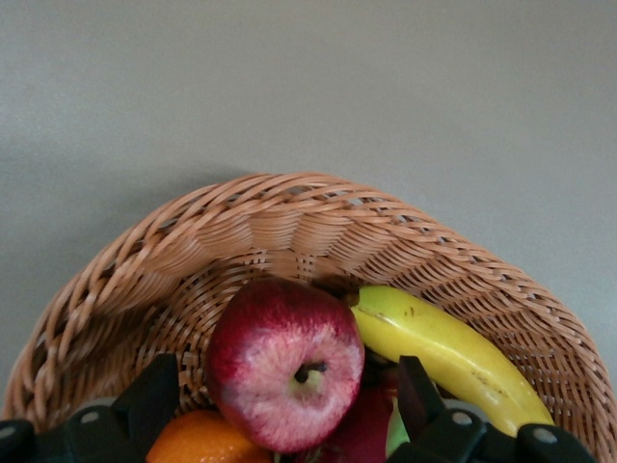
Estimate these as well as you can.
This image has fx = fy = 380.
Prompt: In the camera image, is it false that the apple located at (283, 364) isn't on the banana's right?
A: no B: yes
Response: A

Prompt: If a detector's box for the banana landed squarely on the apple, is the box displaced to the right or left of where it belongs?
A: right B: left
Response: B

